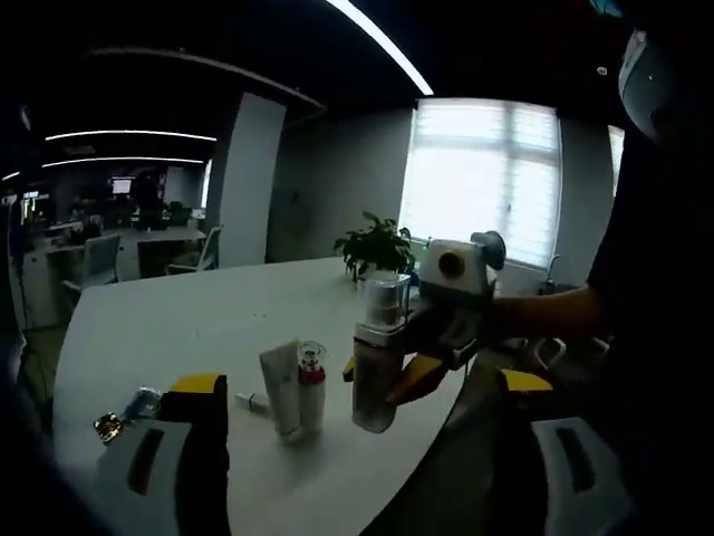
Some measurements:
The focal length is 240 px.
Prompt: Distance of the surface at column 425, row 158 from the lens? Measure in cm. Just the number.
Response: 248.3

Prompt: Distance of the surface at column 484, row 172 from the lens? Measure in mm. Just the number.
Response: 2117

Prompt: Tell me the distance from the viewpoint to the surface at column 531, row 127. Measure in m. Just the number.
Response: 1.691

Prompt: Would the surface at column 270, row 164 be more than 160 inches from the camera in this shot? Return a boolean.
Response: False

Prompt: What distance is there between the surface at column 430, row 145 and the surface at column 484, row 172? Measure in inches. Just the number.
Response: 28.6

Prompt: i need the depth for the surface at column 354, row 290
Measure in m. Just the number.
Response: 1.091

